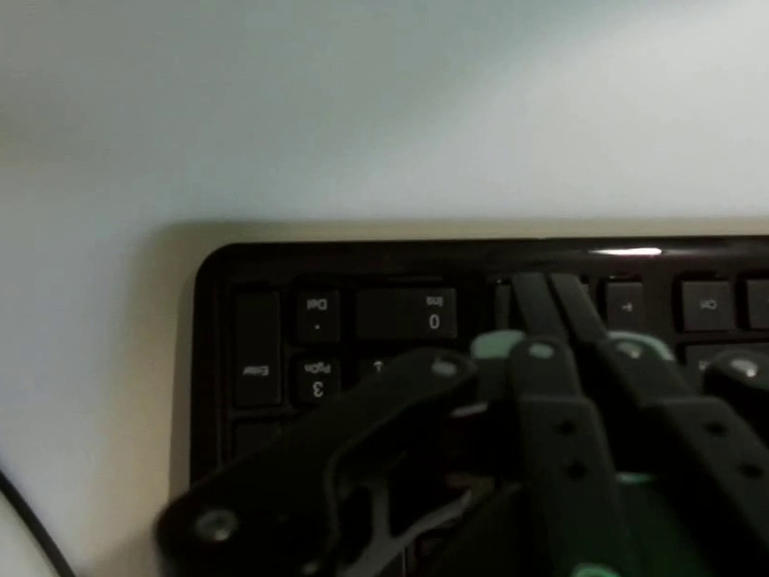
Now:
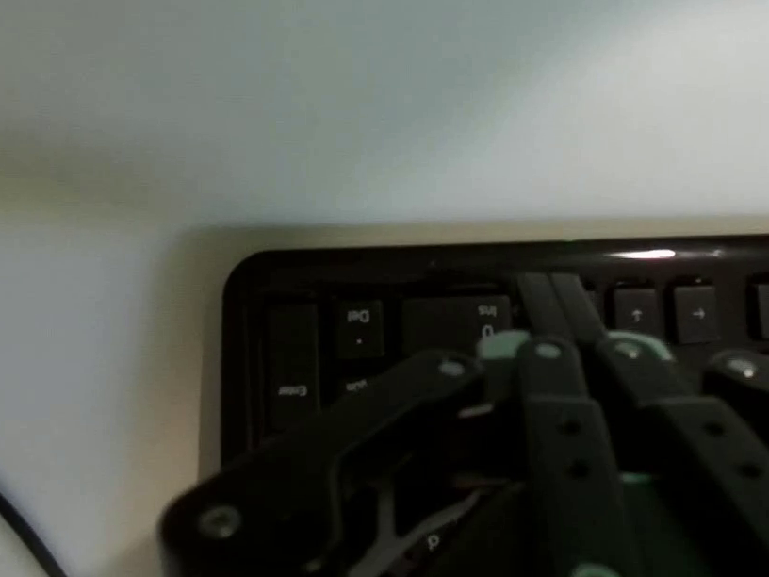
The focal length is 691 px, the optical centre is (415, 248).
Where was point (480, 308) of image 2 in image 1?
[427, 299]
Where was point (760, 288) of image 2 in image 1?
[685, 284]
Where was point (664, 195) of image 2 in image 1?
[604, 198]
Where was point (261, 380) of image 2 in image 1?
[228, 364]
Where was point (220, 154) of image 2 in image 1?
[193, 152]
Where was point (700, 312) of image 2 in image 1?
[629, 306]
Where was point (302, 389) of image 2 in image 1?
[265, 370]
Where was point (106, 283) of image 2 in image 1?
[88, 269]
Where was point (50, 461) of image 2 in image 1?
[34, 430]
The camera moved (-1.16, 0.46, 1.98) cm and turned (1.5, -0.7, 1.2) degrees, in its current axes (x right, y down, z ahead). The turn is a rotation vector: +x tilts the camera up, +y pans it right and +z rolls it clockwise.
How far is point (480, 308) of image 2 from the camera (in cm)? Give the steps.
Same point in image 1: (427, 299)
Lens distortion: small
Corrected for the turn = (427, 299) rotated by (-1.5, 0.7, -1.2) degrees = (437, 317)
Disparity in x = 437 - 480 = -43 px
Pixels from centre = 437 - 415 = 22 px
Depth = (focal length * move right - pixels from centre * move ahead) / disparity = (691 * (-1.16) - 22 * 1.98) / (-43) = (-801.56 - 43.56) / (-43) = -845.12 / (-43) = 19.7 cm
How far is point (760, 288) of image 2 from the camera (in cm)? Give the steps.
Same point in image 1: (685, 284)
Lens distortion: small
Corrected for the turn = (685, 284) rotated by (-1.5, 0.7, -1.2) degrees = (696, 297)
Disparity in x = 696 - 760 = -64 px
Pixels from centre = 696 - 415 = 281 px
Depth = (focal length * move right - pixels from centre * move ahead) / disparity = (691 * (-1.16) - 281 * 1.98) / (-64) = (-801.56 - 556.38) / (-64) = -1357.94 / (-64) = 21.2 cm
